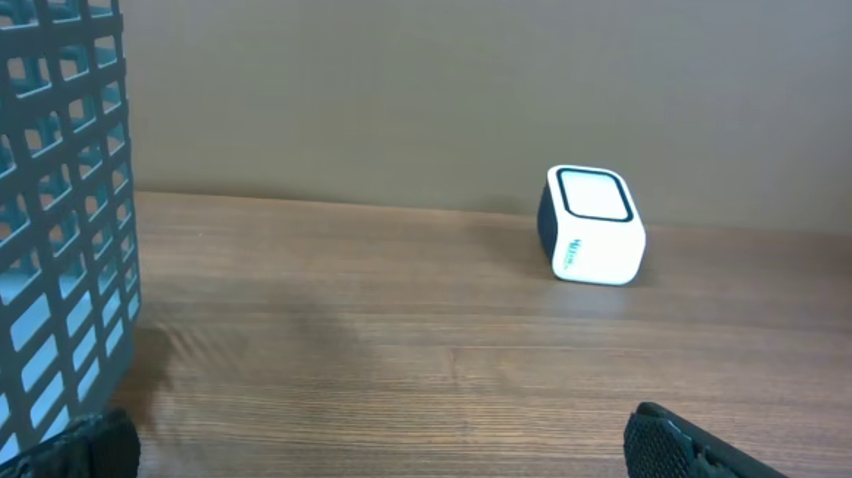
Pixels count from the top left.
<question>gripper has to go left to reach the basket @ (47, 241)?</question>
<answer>Yes</answer>
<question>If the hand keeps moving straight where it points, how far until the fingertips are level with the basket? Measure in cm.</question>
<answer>About 11.4 cm</answer>
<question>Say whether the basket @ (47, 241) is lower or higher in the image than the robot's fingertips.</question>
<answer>Higher</answer>
